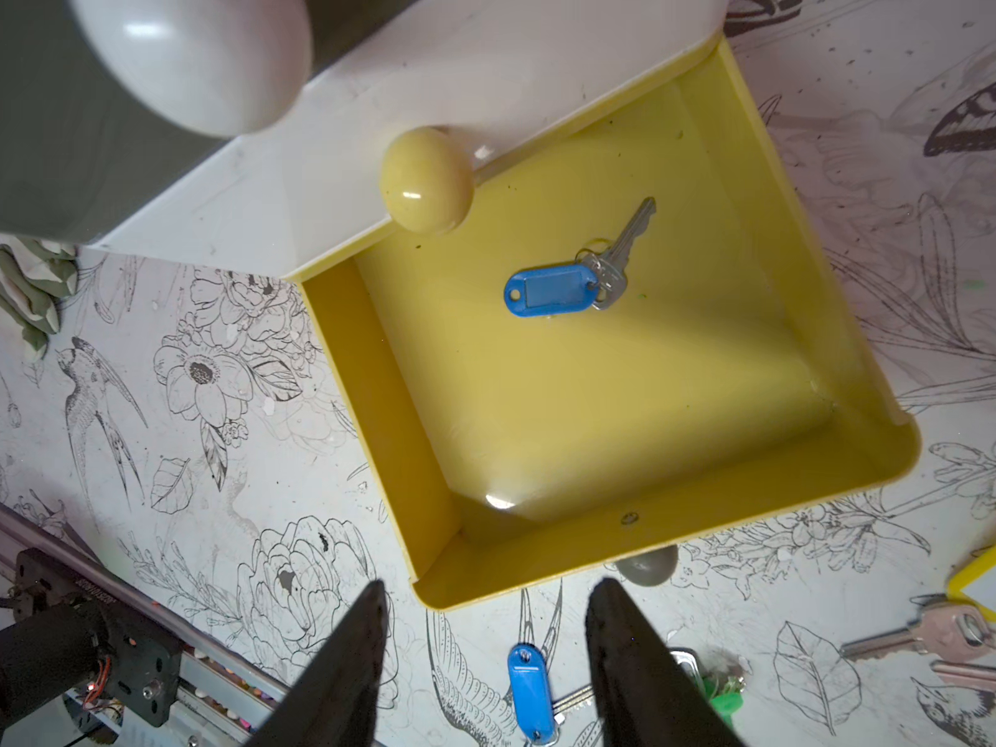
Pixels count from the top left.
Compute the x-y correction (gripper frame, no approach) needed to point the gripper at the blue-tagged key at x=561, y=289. 0.034 m right; 0.025 m up.
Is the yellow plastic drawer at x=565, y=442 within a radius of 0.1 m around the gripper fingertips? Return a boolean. False
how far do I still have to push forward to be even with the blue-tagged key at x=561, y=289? 0.148 m.
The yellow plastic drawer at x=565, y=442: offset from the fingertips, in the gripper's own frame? 0.038 m right; 0.046 m down; 0.123 m forward.
